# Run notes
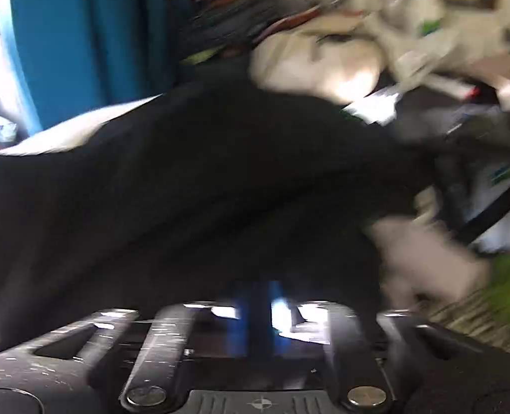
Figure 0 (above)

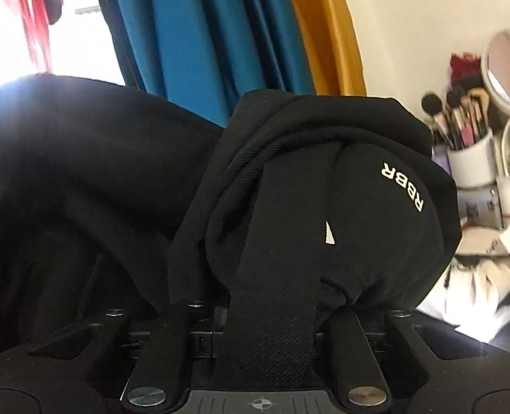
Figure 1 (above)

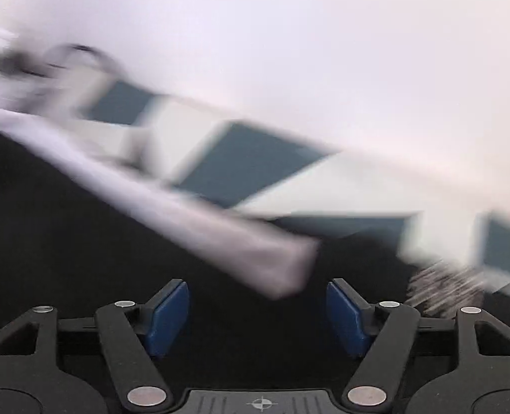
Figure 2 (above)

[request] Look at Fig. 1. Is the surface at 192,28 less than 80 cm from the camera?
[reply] Yes
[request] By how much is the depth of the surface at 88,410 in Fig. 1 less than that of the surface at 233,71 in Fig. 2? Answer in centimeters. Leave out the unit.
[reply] 31.4
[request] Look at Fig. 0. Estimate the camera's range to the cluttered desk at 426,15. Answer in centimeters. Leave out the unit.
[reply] 60.5
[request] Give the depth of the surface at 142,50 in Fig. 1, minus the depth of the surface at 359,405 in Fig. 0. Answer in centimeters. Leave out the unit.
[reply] 51.7
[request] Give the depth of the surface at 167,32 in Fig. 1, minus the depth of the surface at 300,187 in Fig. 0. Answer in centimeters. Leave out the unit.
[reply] 32.0
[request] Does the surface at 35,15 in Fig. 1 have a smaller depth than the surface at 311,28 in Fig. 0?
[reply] No
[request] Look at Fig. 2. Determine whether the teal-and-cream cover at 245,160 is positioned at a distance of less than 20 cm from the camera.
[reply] No
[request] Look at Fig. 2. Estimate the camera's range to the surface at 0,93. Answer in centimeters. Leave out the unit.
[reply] 44.4
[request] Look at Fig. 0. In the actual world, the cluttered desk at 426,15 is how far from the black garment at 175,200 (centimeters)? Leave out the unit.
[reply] 65.8
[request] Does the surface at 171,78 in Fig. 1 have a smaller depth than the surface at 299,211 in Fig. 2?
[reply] No
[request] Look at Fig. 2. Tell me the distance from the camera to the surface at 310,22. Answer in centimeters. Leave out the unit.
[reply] 29.3
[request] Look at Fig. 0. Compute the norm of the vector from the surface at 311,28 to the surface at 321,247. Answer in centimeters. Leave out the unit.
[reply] 46.4
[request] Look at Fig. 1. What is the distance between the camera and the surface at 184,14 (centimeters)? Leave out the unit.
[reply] 55.3
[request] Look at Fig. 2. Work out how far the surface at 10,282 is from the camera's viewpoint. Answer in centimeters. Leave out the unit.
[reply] 24.1
